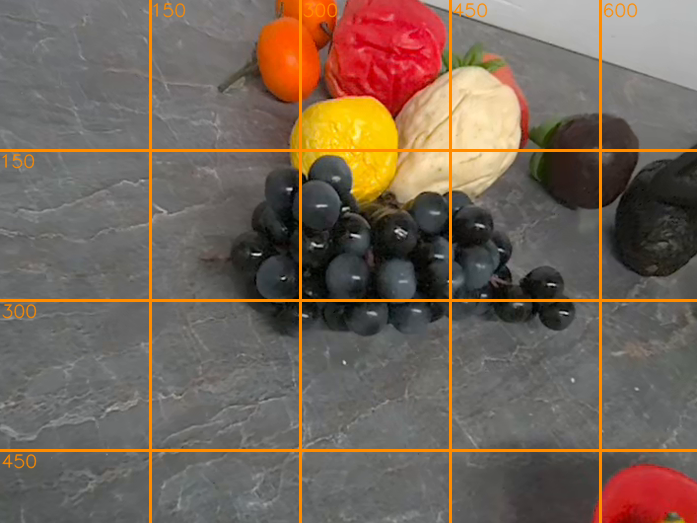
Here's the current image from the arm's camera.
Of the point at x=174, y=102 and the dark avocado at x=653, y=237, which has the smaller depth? the point at x=174, y=102
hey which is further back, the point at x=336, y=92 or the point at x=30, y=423 the point at x=336, y=92
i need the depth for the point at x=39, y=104 31.0 centimeters
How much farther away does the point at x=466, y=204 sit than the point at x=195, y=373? 5.3 centimeters
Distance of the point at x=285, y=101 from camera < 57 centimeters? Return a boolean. true
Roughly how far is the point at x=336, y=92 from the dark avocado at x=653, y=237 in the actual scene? 22.0 centimeters
